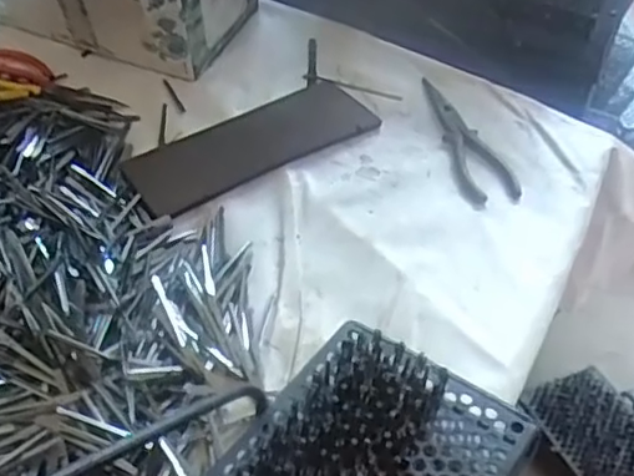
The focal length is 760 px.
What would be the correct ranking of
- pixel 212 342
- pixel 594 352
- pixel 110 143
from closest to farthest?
pixel 212 342
pixel 110 143
pixel 594 352

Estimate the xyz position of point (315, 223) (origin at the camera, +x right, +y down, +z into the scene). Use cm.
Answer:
(-0.1, -1.3, 69.2)

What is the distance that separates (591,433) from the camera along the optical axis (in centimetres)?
108.7

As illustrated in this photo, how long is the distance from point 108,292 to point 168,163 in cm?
18.5

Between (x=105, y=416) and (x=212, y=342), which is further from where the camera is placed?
(x=212, y=342)

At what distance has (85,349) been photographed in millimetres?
530

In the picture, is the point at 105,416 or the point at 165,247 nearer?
the point at 105,416

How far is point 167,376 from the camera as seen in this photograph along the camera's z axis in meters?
0.547

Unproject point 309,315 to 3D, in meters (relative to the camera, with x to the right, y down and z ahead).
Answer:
(-0.006, 0.064, 0.619)

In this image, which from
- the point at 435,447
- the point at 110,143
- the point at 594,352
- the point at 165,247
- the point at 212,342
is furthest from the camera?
the point at 594,352

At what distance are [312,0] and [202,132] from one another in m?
0.430

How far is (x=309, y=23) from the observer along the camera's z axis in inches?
35.74

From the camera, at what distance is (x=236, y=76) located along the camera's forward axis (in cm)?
83.6

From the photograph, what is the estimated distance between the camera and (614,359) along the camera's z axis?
1302 mm

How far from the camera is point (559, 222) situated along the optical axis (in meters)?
0.706

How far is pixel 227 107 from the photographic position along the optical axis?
2.624ft

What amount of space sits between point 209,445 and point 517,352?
24.6cm

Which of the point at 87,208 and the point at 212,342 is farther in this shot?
the point at 87,208

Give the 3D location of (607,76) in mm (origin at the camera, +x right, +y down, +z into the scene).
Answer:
(459, -255, 1219)

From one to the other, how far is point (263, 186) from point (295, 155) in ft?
0.173

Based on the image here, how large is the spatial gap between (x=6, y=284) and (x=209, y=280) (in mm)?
158

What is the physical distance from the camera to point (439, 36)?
3.099 ft

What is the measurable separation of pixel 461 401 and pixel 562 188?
1.055ft
